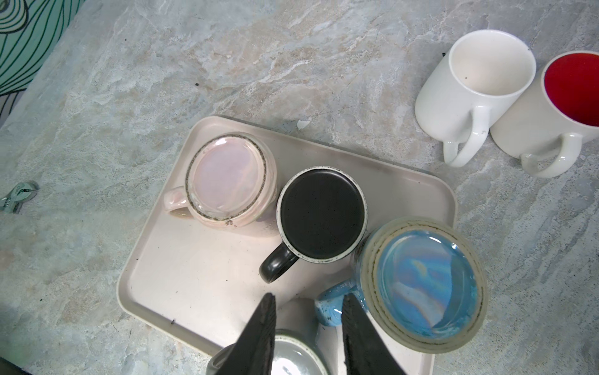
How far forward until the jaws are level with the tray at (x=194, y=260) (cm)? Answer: 14.4 centimetres
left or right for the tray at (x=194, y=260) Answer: Left
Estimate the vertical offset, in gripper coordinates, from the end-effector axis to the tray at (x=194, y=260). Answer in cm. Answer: Down: 11.9 centimetres
